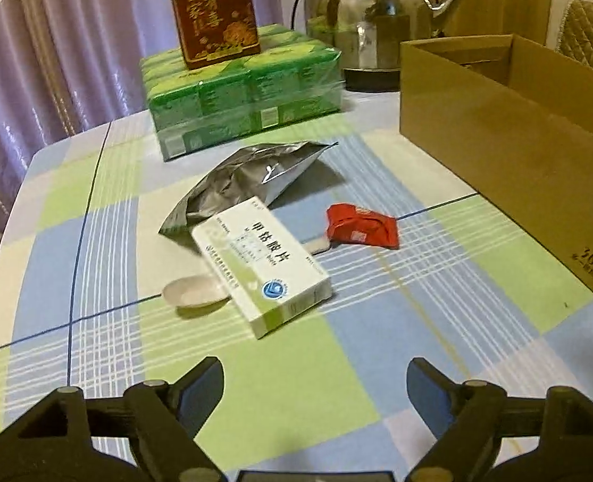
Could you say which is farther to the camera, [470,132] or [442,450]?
[470,132]

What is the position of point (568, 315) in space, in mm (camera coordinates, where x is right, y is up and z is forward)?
(228, -59, 273)

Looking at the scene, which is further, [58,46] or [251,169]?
[58,46]

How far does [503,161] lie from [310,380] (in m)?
0.274

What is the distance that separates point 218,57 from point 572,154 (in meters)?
0.449

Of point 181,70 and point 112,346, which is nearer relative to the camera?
point 112,346

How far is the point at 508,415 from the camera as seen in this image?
0.268 ft

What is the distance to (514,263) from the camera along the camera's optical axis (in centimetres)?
32.3

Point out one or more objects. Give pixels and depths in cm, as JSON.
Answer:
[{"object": "blue-green checked tablecloth", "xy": [271, 381], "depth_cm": 26.7}, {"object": "crumpled silver foil pouch", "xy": [248, 179], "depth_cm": 39.0}, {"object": "brown open cardboard box", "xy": [526, 163], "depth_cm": 31.8}, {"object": "red snack packet", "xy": [361, 226], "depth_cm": 35.5}, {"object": "white-and-green medicine box", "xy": [262, 269], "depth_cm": 31.0}, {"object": "white plastic spoon", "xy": [193, 292], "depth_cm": 32.5}]

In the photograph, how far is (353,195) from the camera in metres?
0.417

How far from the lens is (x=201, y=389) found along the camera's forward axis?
0.118 m

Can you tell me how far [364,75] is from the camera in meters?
0.599

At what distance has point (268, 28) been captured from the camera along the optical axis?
0.643 metres

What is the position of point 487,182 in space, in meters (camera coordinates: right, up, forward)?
(0.200, 0.064, 0.381)

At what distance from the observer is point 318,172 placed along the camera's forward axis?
453 millimetres

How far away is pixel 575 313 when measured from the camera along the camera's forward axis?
27.3 centimetres

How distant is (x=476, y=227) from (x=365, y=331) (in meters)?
0.167
